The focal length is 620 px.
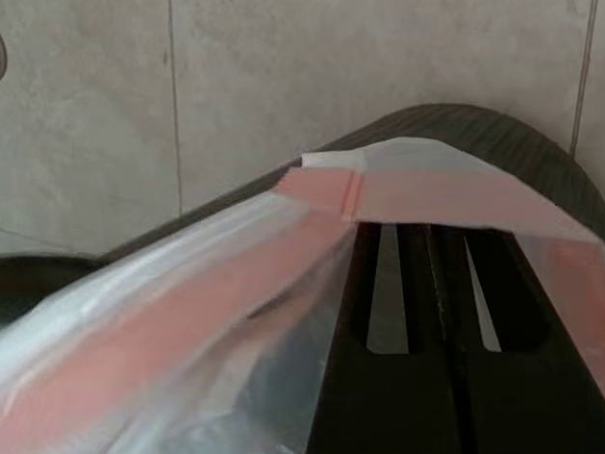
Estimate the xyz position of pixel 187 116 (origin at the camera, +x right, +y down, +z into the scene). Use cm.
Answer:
(-8.8, -8.6, 48.3)

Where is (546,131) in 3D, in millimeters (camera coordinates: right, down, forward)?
(145, -57, 349)

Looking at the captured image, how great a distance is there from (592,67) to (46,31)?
1.447 feet

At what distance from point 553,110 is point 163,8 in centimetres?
29.4

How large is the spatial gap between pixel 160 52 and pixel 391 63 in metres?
0.194

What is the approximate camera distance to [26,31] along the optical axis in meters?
0.550

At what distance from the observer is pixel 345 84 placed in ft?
1.311

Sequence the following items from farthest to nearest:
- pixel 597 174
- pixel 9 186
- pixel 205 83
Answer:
pixel 9 186 → pixel 205 83 → pixel 597 174

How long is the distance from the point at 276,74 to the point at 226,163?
0.085 metres

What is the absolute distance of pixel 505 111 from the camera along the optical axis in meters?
0.359

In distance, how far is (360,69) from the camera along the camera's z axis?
0.391 metres

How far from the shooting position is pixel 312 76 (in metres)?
0.410

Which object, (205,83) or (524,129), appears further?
(205,83)

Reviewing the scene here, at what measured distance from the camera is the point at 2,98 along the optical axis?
23.40 inches

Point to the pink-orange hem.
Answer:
(428, 193)

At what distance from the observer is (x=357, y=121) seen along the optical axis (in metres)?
0.406

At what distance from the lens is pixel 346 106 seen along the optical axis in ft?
1.329

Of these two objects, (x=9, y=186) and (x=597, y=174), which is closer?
(x=597, y=174)
